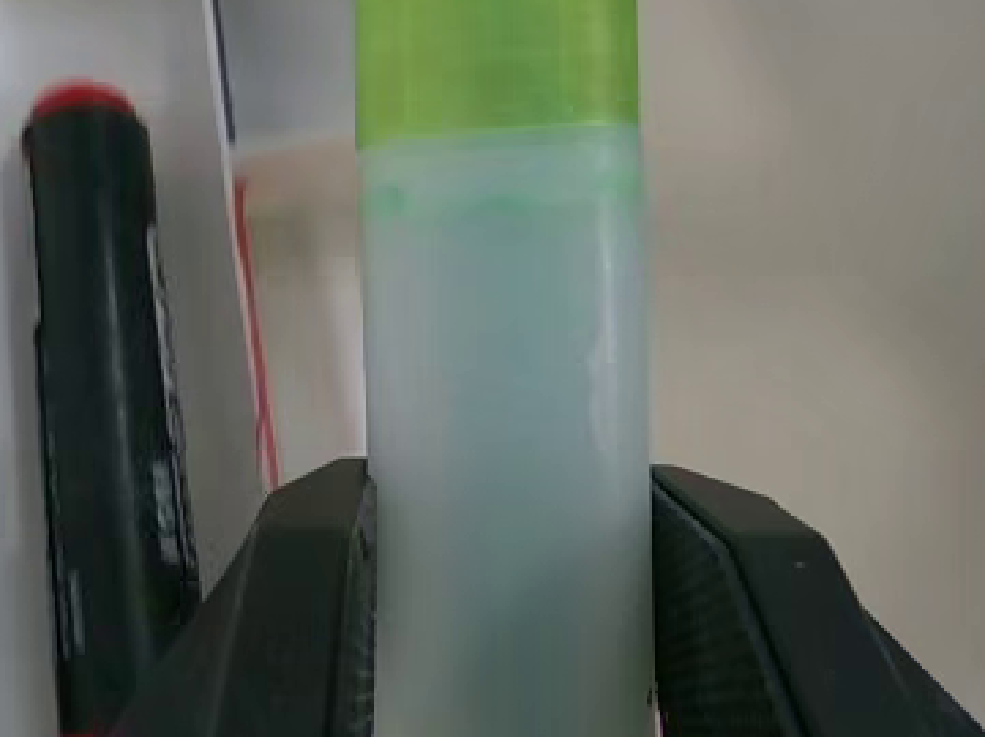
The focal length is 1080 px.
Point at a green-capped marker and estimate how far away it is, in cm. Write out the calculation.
Location: (506, 318)
Endpoints: (370, 398), (646, 392)
Apparent size = sqrt((646 - 370)**2 + (398 - 392)**2) = 276 px
Actual size ~ 2.4 cm
Depth = focal length * actual size / apparent size = 1080 * 2.4 / 276 = 9.4 cm
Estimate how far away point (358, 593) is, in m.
0.079
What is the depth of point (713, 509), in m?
0.085
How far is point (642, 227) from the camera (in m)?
0.095
